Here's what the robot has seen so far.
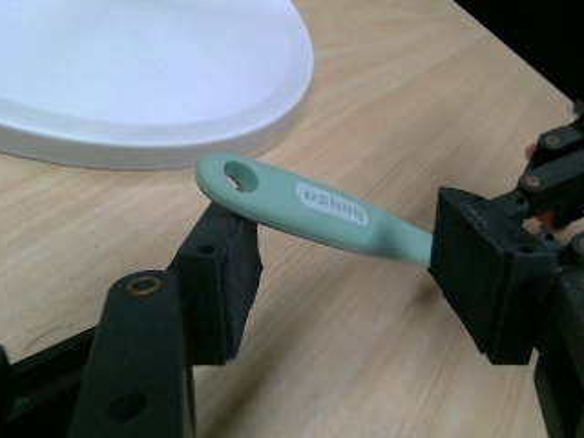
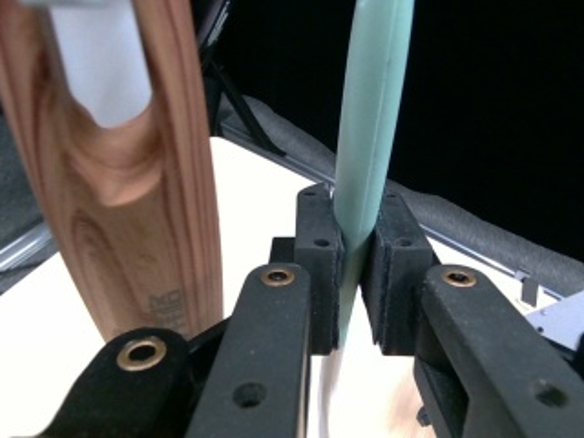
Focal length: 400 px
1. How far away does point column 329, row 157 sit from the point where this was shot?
154.7 cm.
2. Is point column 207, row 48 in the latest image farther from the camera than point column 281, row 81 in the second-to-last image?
Yep.
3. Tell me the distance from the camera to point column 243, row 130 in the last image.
163.8 cm.
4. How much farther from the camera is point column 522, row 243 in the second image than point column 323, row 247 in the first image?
118.9 cm.
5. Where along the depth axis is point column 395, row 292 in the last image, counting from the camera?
8.3 cm.
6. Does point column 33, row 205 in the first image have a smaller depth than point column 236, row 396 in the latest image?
Nope.
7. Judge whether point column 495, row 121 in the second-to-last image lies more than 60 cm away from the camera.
Nope.
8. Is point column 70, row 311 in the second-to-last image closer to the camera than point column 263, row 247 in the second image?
Yep.
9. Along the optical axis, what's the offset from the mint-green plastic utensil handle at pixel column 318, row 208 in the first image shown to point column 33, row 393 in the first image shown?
-3.1 cm.
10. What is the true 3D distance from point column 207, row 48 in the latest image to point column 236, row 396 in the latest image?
79.9 cm.
